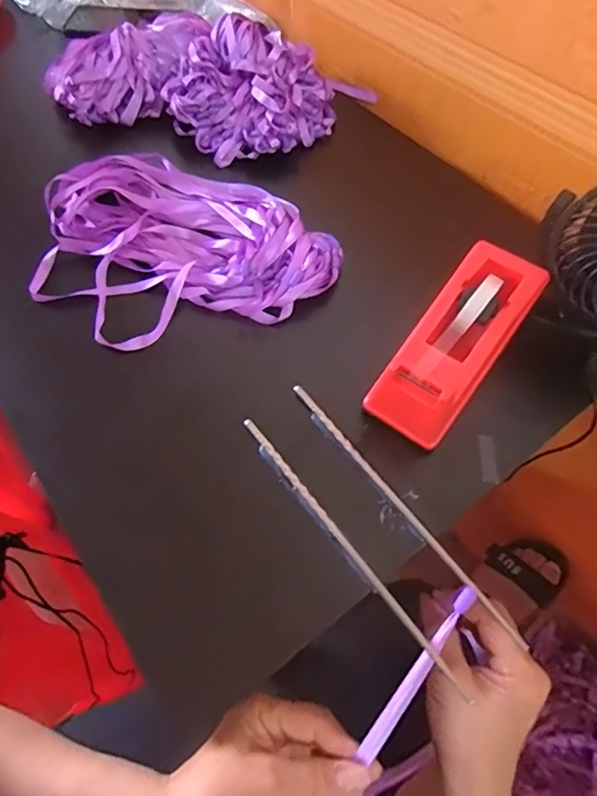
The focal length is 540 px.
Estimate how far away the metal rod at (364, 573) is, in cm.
37.2
